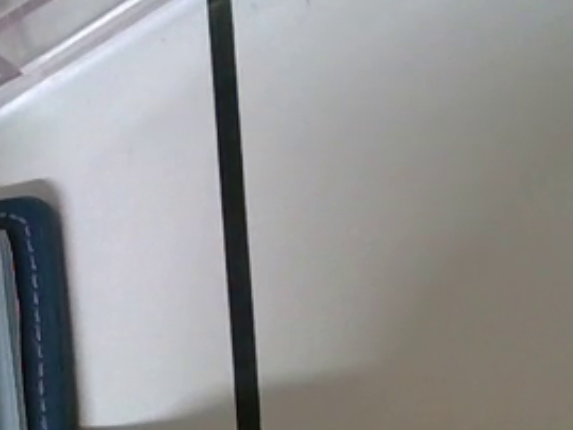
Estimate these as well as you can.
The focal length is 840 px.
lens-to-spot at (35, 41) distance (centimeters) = 13.2
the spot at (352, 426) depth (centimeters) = 11.6
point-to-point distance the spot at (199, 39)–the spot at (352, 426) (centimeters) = 5.9
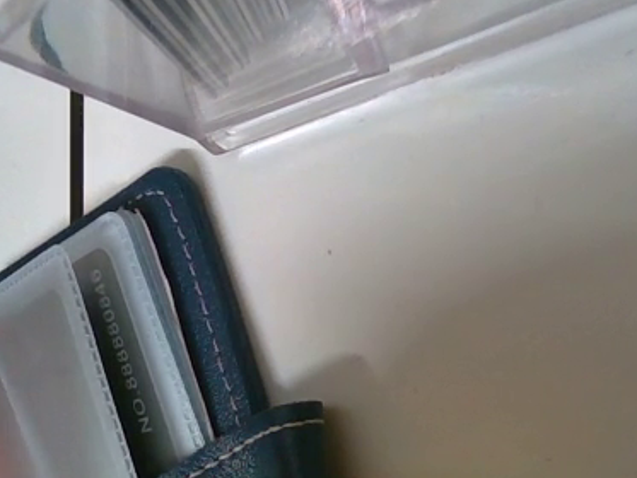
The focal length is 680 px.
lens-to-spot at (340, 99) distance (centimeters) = 8.7
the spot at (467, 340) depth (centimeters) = 8.1
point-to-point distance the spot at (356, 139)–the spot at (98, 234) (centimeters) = 4.4
